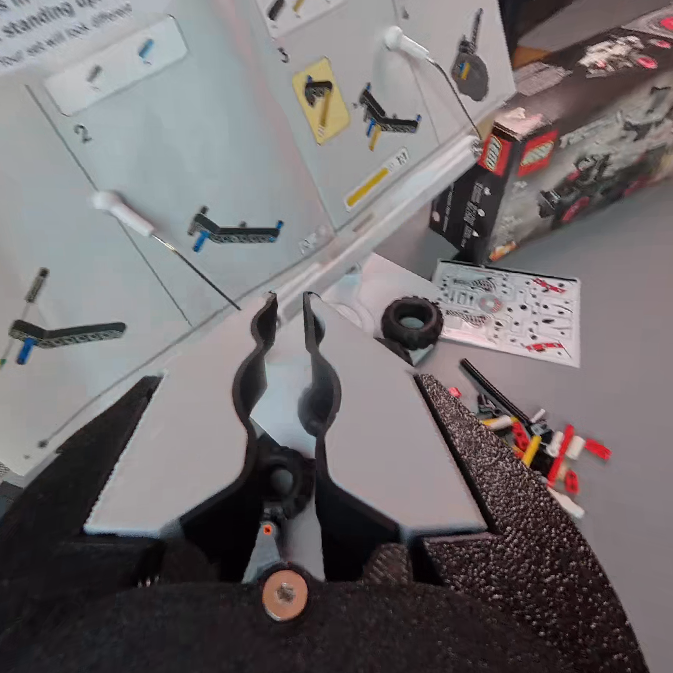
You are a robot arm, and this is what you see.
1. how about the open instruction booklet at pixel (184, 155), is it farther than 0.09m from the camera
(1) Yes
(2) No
1
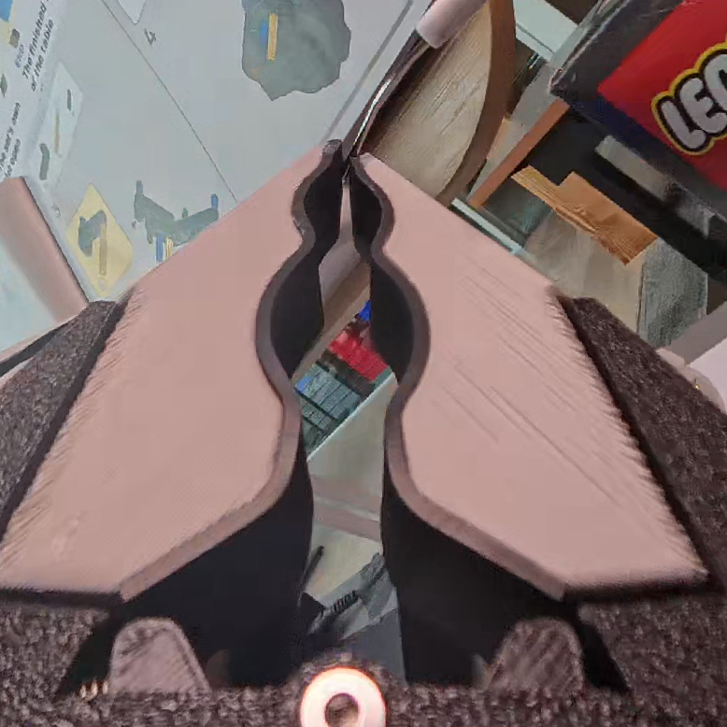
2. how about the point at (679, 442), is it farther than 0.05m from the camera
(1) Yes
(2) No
1
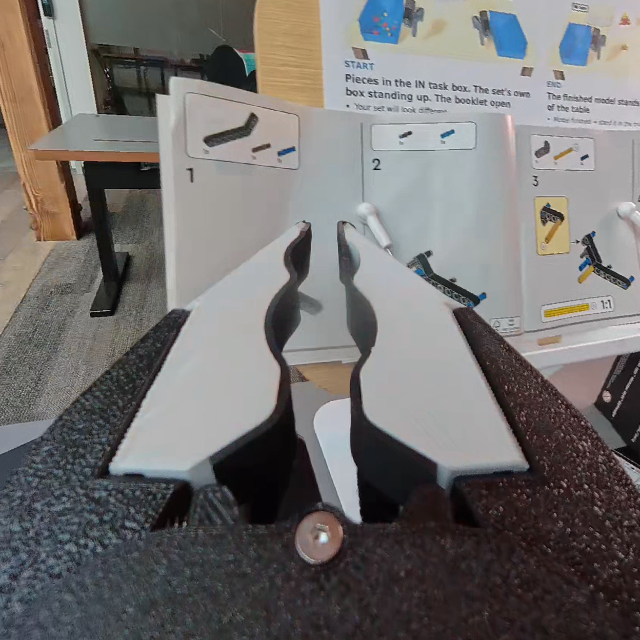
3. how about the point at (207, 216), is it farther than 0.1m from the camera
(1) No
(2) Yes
2
